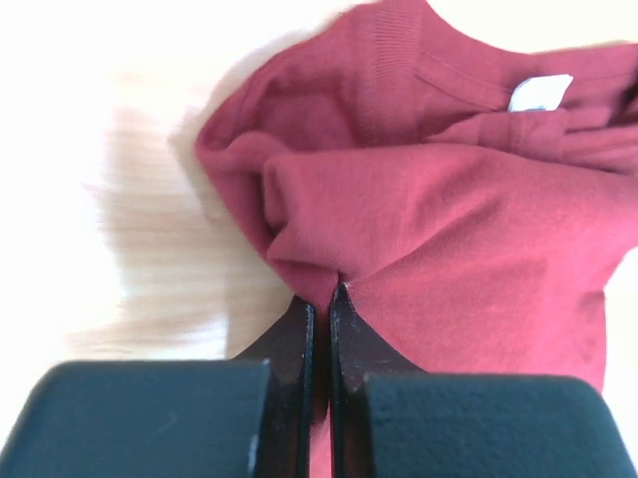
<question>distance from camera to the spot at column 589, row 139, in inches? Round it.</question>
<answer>Close to 7 inches.</answer>
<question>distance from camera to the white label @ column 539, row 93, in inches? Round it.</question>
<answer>Close to 7 inches.</answer>
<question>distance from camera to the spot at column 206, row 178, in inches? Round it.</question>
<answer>Close to 5 inches.</answer>
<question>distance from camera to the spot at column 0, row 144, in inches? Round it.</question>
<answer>Close to 4 inches.</answer>
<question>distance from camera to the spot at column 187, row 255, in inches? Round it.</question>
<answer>Close to 5 inches.</answer>
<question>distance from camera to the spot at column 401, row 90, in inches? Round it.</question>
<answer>Close to 6 inches.</answer>
